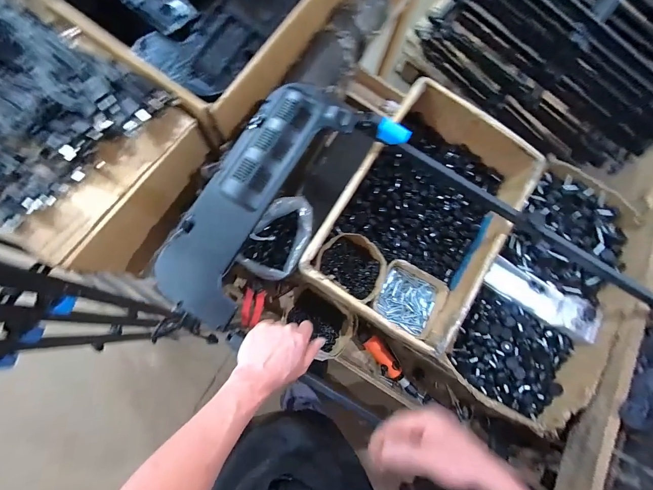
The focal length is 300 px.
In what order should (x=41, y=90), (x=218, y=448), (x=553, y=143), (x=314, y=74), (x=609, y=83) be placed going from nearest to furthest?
1. (x=218, y=448)
2. (x=41, y=90)
3. (x=314, y=74)
4. (x=609, y=83)
5. (x=553, y=143)

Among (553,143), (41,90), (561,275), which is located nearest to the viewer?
(41,90)

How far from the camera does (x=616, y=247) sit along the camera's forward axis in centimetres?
74.8

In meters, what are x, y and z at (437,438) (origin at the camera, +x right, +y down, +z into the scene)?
(0.147, 0.257, 0.399)

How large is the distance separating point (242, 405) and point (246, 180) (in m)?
0.36

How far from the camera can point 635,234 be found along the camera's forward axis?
80.3 centimetres

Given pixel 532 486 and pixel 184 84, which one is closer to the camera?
pixel 184 84

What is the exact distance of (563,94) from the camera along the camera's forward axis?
4.787 ft

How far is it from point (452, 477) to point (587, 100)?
66.75 inches

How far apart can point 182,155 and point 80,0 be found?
1.164ft

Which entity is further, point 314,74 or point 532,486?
point 532,486

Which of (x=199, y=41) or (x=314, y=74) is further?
(x=314, y=74)

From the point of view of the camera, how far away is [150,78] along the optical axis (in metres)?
0.51

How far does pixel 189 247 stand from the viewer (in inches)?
21.12

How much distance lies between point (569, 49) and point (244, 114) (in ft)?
4.64

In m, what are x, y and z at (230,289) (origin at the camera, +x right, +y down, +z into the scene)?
(-0.245, 0.115, 0.767)

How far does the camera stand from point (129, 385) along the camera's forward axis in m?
1.33

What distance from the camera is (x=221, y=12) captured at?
1.850ft

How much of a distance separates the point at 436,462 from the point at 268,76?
28.68 inches

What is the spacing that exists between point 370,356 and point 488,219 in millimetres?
462

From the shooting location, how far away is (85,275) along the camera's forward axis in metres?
0.55

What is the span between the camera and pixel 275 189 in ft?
1.83

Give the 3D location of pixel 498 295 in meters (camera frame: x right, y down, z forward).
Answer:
(0.419, 0.124, 0.731)
